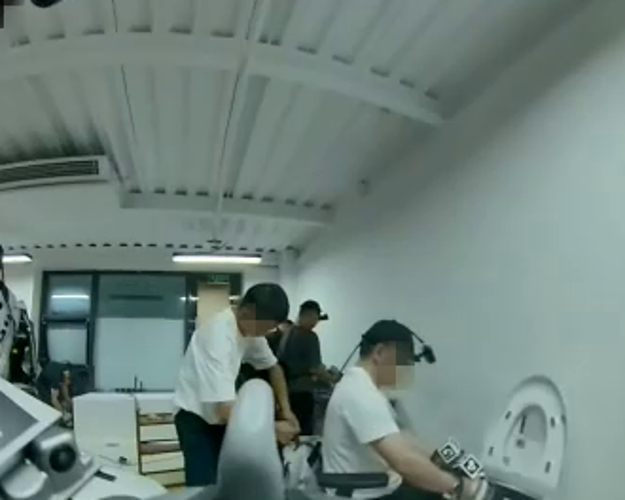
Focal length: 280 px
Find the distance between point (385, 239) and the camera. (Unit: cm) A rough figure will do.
271

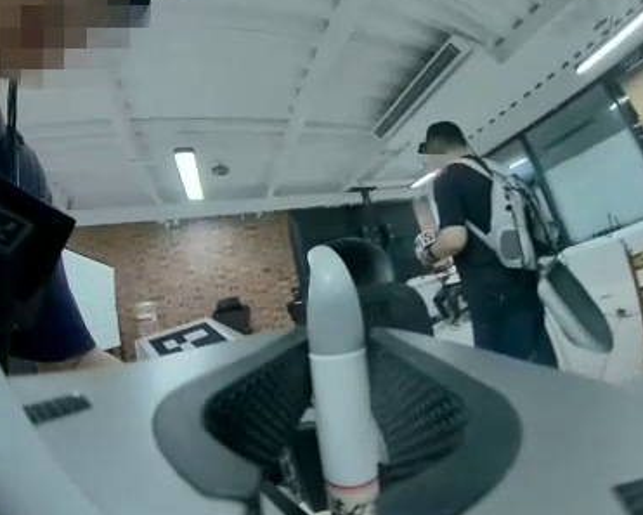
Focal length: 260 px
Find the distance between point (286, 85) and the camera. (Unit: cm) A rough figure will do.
208

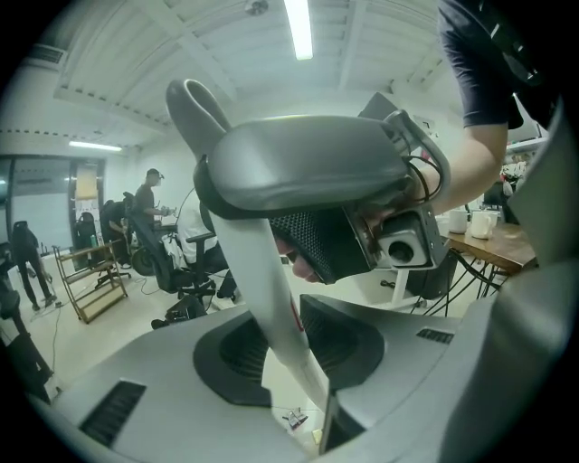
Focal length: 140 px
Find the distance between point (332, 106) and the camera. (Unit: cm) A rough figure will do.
158

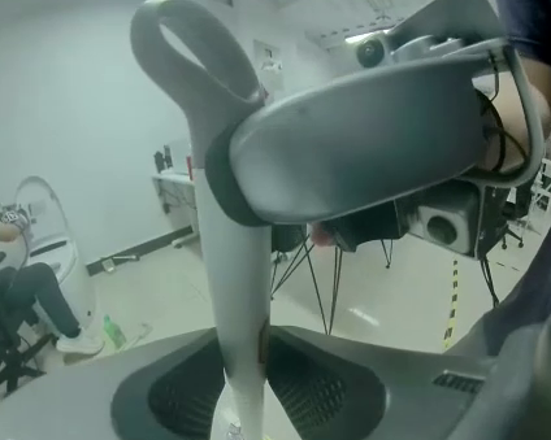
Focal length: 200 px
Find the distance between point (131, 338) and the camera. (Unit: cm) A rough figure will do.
85

